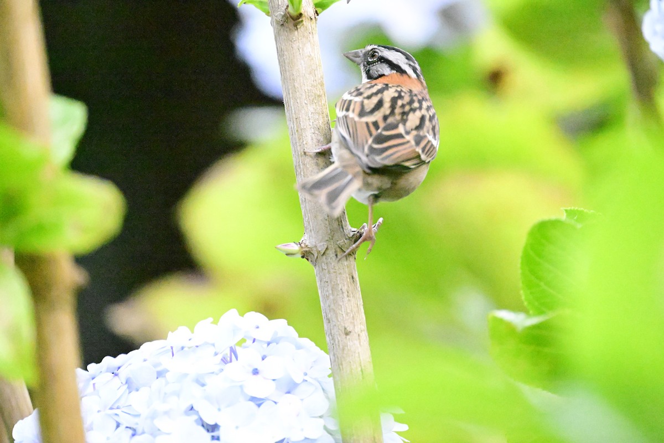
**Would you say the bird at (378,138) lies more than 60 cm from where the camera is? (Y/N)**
N

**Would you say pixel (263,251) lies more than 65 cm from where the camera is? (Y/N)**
N

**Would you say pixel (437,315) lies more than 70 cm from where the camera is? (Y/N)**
N

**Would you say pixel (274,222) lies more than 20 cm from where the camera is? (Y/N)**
Y

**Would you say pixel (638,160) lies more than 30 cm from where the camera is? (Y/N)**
N

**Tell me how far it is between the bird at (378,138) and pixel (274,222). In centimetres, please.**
roughly 8.7 cm

